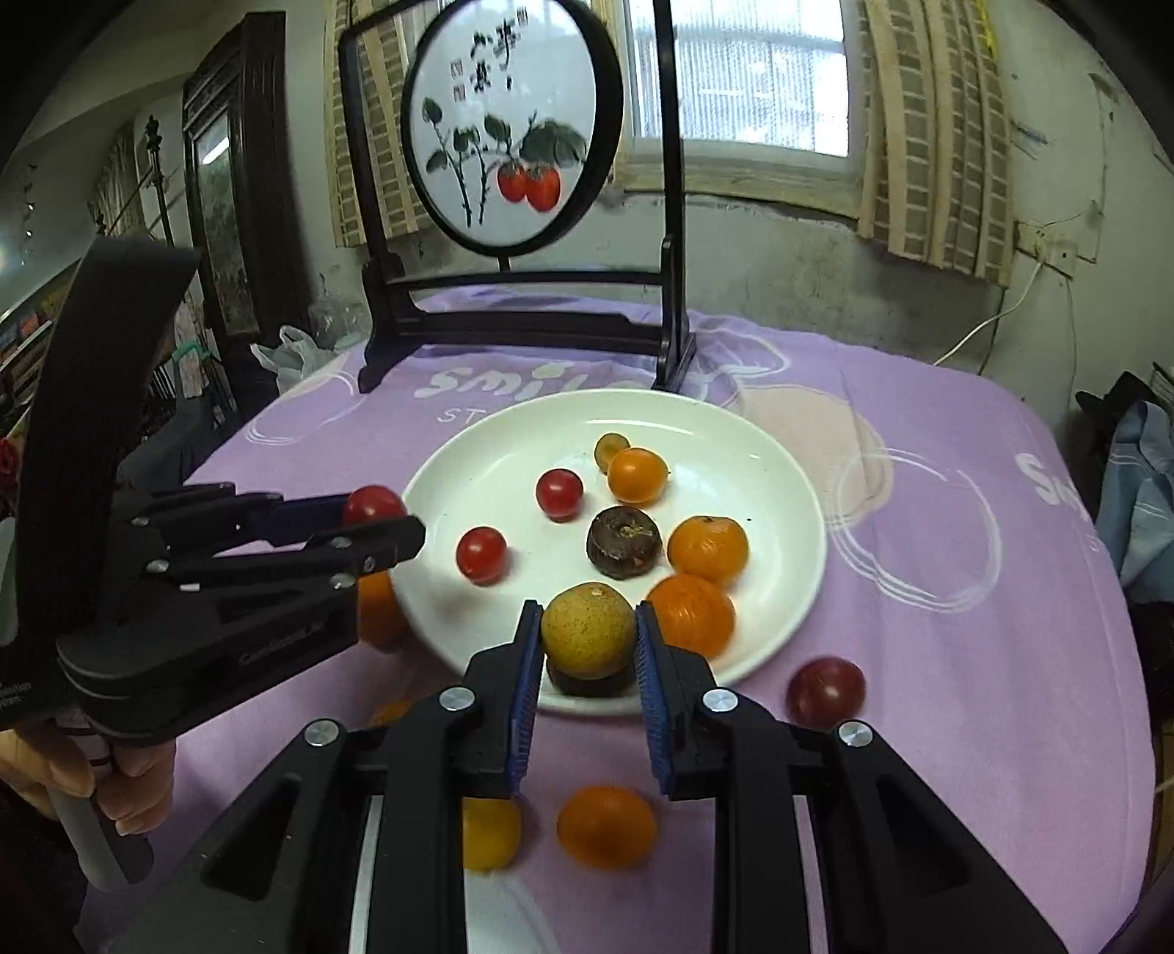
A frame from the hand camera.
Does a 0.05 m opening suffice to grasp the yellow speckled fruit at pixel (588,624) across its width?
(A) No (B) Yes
(B)

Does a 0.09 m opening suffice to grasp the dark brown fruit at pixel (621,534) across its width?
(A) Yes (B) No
(A)

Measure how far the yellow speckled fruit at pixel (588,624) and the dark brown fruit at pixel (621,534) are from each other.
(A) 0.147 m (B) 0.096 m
(A)

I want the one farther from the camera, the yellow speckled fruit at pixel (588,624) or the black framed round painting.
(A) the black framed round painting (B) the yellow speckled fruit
(A)

